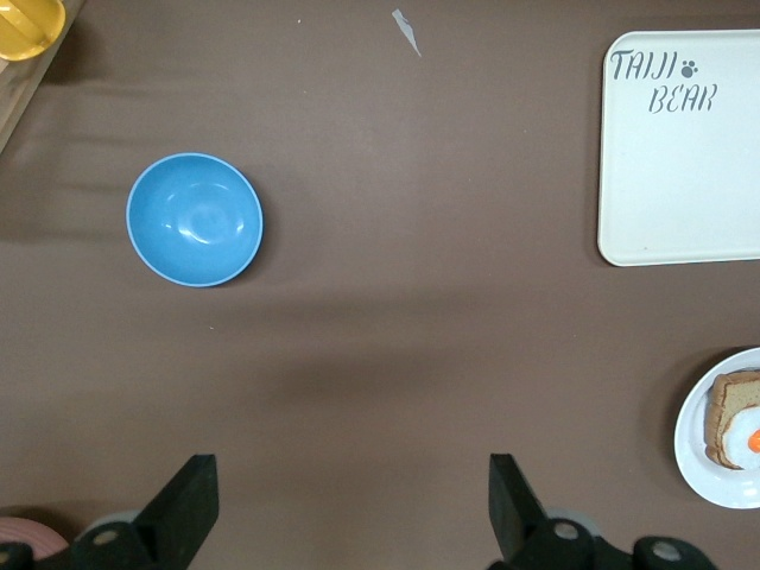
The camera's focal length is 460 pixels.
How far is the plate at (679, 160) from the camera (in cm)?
52.5
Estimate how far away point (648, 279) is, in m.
0.56
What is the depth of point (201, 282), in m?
0.48
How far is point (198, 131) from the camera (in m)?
0.49
